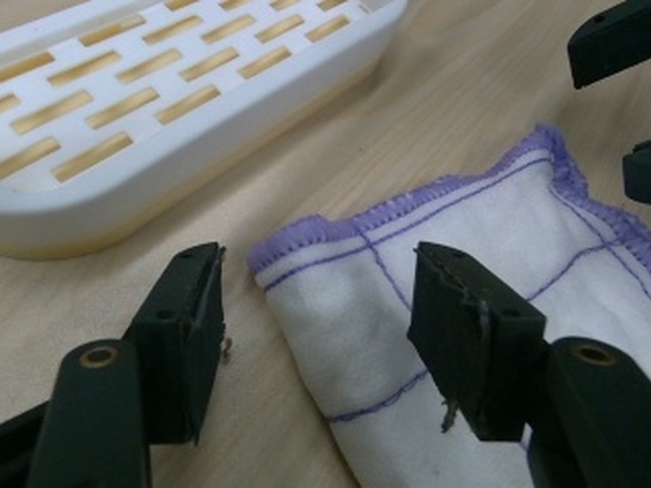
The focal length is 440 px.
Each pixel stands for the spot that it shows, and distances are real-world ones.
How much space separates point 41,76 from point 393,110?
11.5 centimetres

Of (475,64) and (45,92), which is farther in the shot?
(475,64)

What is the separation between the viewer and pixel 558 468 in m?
0.064

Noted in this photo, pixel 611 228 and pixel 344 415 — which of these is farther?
pixel 611 228

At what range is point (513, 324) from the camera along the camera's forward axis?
6.7 centimetres

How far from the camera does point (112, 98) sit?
119 mm

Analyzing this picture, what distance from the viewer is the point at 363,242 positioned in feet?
0.419

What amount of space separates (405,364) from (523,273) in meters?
0.049

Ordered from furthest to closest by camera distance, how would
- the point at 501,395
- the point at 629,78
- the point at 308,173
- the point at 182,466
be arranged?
the point at 629,78 > the point at 308,173 > the point at 182,466 > the point at 501,395

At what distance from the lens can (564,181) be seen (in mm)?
164

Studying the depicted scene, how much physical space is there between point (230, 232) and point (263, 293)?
2.0 cm

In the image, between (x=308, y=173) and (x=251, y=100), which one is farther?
(x=308, y=173)

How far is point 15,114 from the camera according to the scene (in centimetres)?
10.8

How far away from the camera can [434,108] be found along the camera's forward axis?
0.172 metres

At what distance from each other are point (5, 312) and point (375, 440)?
93mm

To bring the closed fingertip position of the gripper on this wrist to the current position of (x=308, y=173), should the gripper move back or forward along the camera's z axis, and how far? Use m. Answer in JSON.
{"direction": "forward", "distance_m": 0.028}

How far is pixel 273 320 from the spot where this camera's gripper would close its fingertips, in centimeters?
1.8

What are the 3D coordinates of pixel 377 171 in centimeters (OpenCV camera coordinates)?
(1.7, -2.4, 15.0)

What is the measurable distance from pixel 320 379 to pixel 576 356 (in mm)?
60

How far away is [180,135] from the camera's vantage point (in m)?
0.104

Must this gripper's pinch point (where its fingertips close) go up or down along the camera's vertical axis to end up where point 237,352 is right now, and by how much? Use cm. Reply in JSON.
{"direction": "down", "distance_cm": 2.0}

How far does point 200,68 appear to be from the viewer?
13.3 cm

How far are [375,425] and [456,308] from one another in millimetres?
45

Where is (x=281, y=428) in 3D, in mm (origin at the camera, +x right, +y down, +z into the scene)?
(-11, 45, 106)

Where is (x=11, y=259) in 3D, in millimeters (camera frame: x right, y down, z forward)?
(-79, 4, 104)

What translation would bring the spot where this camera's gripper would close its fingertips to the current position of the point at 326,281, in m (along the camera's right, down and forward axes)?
(0.001, 0.002, 0.004)

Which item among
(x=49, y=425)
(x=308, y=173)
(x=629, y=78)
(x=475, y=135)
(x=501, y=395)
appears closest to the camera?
(x=49, y=425)
